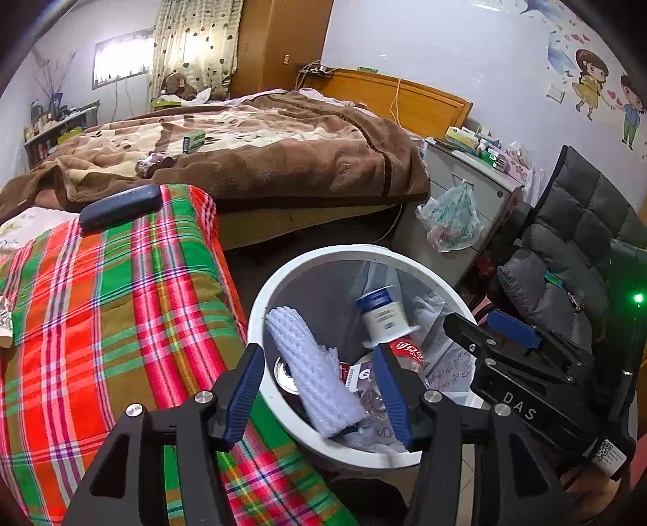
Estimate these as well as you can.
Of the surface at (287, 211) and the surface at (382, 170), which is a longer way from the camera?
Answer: surface at (382, 170)
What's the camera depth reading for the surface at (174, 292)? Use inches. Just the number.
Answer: 7.9
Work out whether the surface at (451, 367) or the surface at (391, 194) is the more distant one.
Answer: surface at (391, 194)
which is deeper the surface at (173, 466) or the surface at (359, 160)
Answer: surface at (359, 160)
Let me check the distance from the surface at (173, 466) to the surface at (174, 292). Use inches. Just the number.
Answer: 5.9
